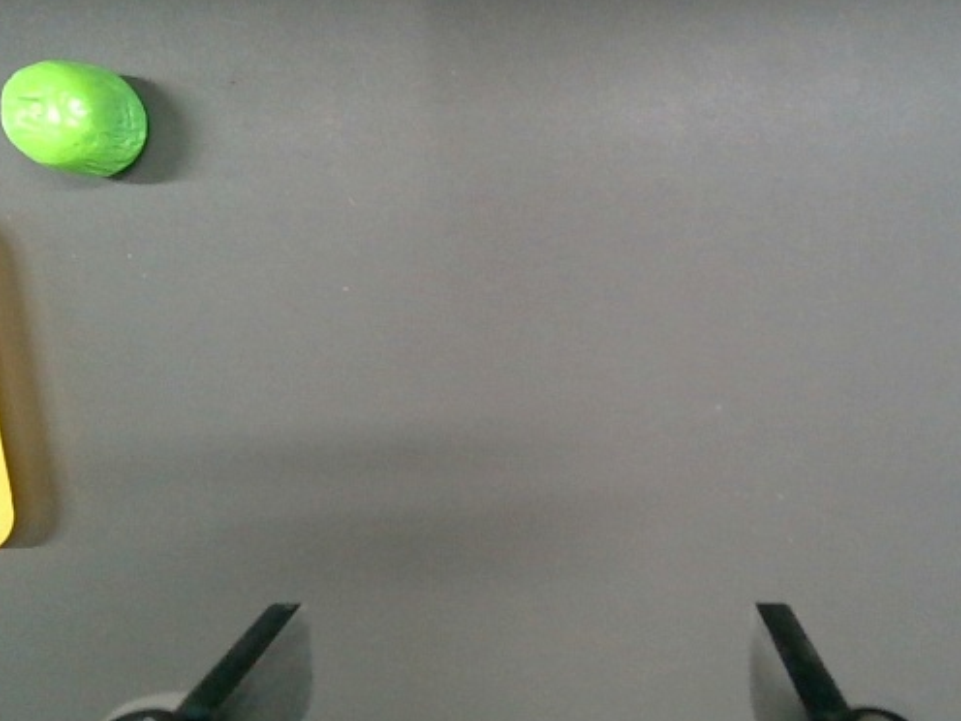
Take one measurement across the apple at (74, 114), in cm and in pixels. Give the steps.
True span ≈ 7.1 cm
Edges: (64, 169), (85, 64)
Span in the image = √((85 - 64)² + (169 - 64)²) = 107 px
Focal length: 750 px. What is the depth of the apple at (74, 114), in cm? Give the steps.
Depth = focal length · true span / span in the image = 750 · 7.1 / 107 = 49.8 cm
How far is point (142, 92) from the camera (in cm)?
53.3
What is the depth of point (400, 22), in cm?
51.9
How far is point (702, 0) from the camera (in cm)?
51.2
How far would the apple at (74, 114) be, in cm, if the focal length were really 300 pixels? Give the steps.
Depth = focal length · true span / span in the image = 300 · 7.1 / 107 = 19.9 cm
